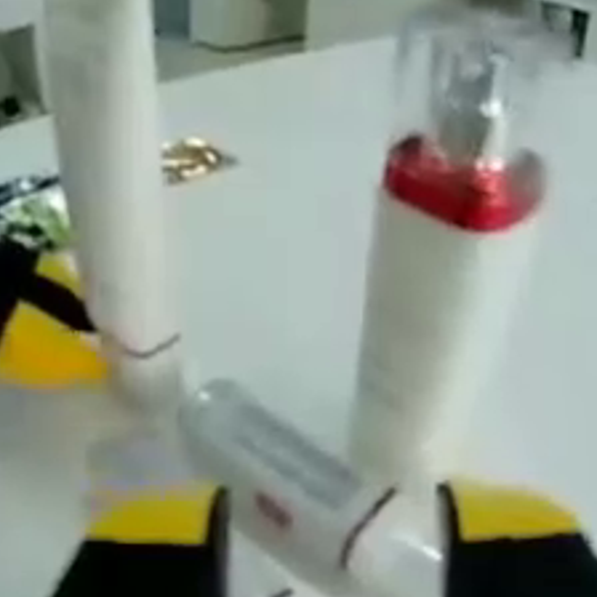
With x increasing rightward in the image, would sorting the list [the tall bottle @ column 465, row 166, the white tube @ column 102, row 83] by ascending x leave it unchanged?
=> No
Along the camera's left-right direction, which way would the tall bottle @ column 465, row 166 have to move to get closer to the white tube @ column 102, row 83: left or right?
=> Left
